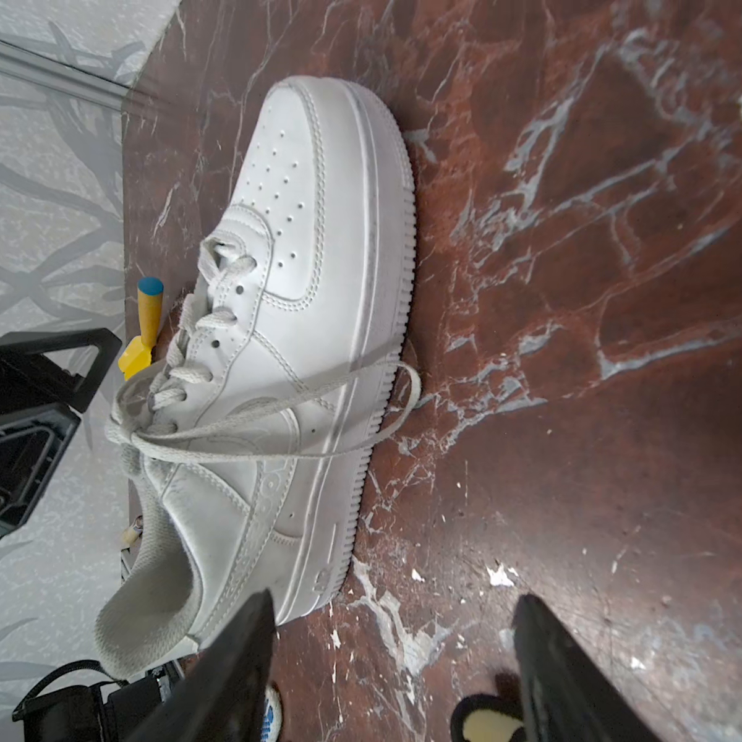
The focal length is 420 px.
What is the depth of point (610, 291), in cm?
13.9
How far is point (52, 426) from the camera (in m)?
0.231
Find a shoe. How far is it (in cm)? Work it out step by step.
Position in the image: (244, 426)
Edges: (158, 662), (387, 109)
Size in pixels = sqrt((387 - 158)**2 + (662 - 109)**2) = 599 px
Actual size ~ 26.1 cm
Depth = focal length * actual size / size in pixels = 420 * 26.1 / 599 = 18.3 cm
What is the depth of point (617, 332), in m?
0.137
